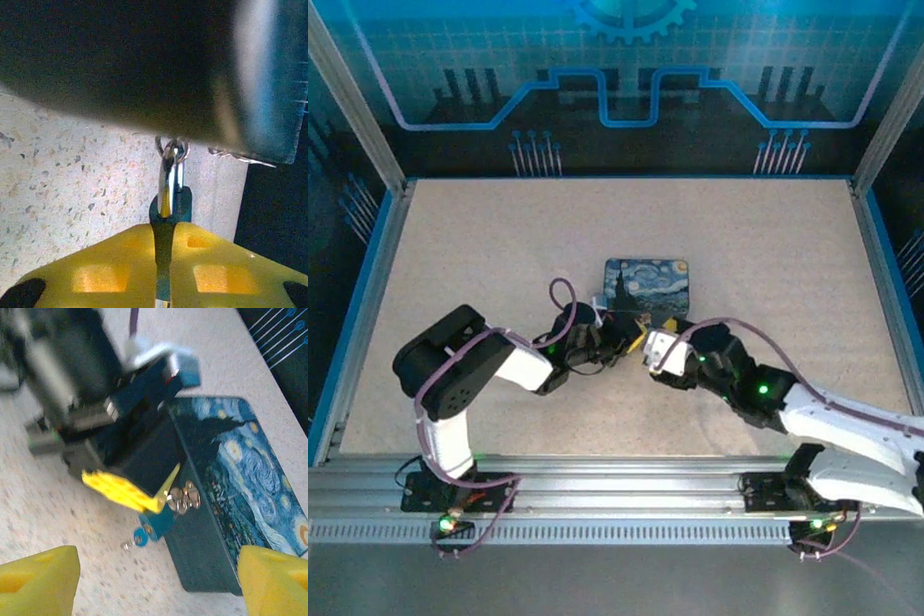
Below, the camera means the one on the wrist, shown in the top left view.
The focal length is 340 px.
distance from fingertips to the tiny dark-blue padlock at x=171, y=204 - 0.01 meters.
